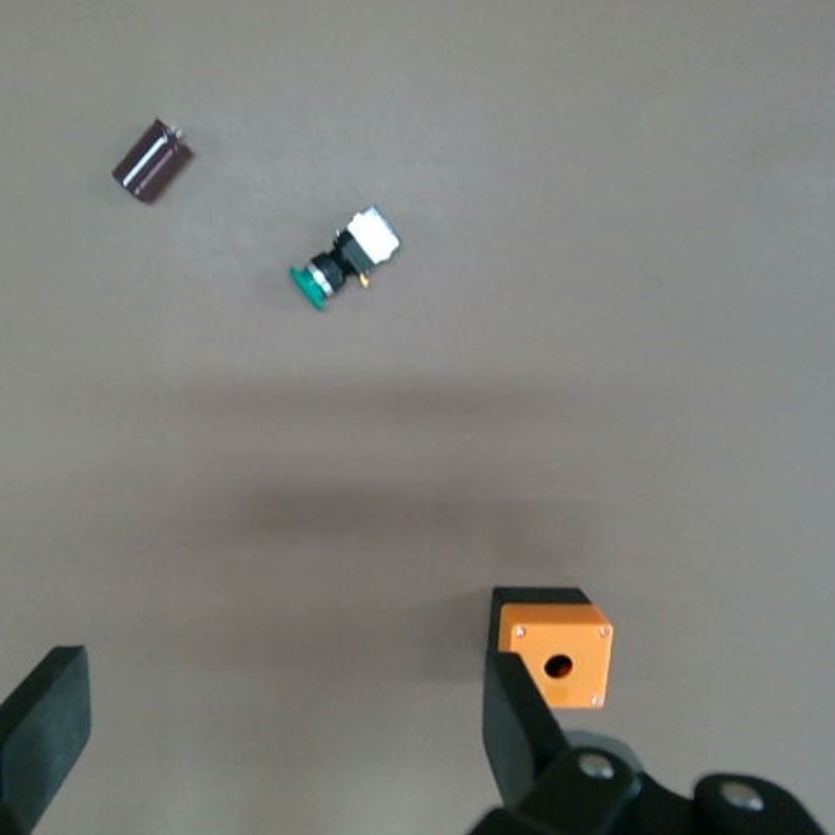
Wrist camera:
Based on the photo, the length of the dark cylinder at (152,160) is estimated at 2.1 inches.
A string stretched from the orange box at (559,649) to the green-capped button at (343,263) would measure 13.2 inches.
